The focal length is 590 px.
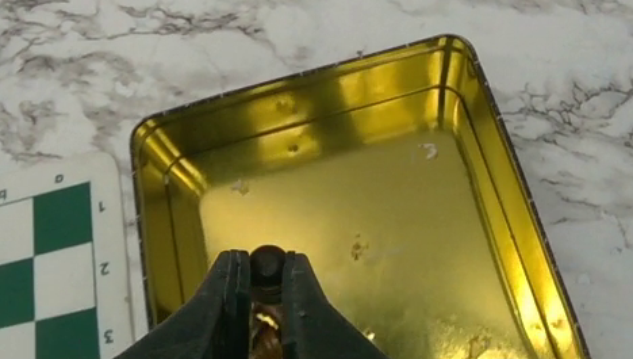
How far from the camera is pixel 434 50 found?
283 millimetres

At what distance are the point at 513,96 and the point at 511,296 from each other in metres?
0.11

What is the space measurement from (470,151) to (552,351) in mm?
104

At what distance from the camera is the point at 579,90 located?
319 mm

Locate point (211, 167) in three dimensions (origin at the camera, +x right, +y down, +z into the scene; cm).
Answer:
(-5.7, -0.7, 31.7)

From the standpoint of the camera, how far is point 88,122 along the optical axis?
0.35 meters

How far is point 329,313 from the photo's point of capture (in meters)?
0.10

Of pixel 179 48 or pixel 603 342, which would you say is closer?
pixel 603 342

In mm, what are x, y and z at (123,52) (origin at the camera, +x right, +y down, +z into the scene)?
(-123, -81, 371)

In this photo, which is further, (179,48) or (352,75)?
(179,48)

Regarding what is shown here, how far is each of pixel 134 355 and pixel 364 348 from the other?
0.03 m

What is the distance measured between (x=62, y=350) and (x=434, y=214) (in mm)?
208

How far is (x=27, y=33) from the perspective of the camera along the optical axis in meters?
0.39

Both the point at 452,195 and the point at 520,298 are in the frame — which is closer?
the point at 520,298

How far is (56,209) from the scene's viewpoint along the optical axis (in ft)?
1.10

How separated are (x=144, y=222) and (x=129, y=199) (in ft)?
0.23

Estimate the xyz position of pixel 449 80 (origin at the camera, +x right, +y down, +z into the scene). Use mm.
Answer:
(65, -49, 293)

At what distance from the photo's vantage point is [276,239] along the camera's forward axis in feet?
1.01

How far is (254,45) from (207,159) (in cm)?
8.7

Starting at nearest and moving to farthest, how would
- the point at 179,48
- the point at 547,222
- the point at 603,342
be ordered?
the point at 603,342, the point at 547,222, the point at 179,48

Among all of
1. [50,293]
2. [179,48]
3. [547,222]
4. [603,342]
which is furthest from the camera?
[179,48]

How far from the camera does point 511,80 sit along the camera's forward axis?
32.6 centimetres

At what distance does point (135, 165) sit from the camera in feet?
0.90
